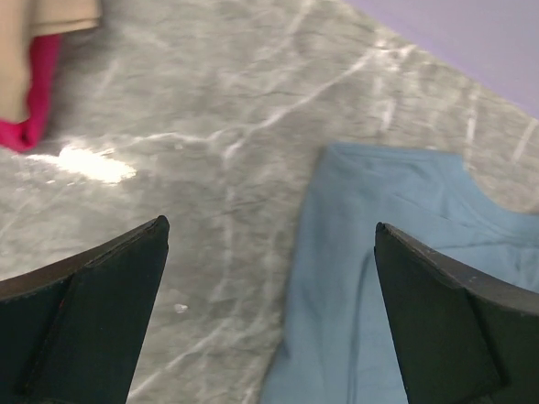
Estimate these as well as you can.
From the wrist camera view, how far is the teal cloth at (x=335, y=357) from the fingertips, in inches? Around 7.9 inches
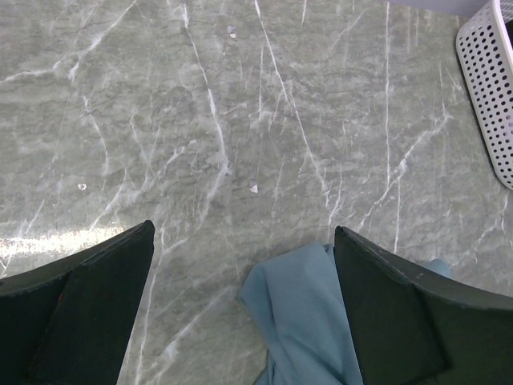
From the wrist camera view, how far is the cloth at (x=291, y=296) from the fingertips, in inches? Around 6.9 inches
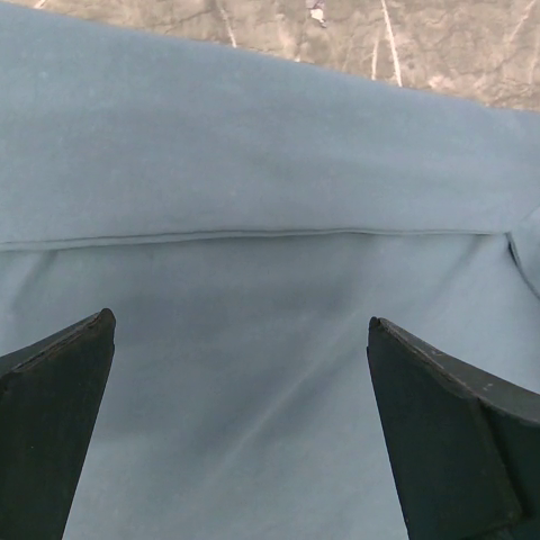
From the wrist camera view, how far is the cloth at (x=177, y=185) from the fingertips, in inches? Around 3.9 inches
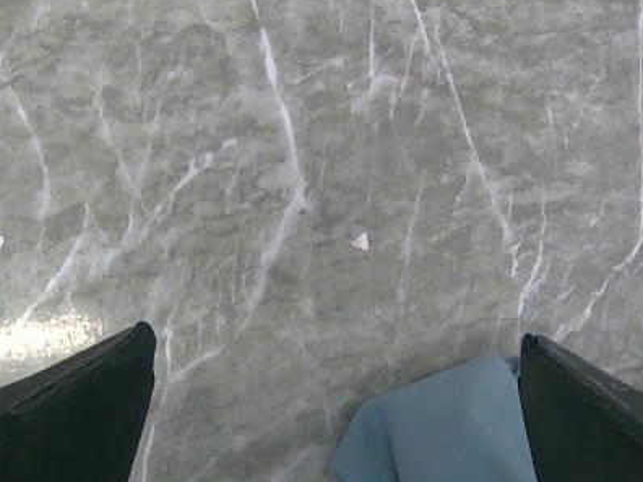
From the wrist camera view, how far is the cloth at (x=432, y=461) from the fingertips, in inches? Around 6.6 inches
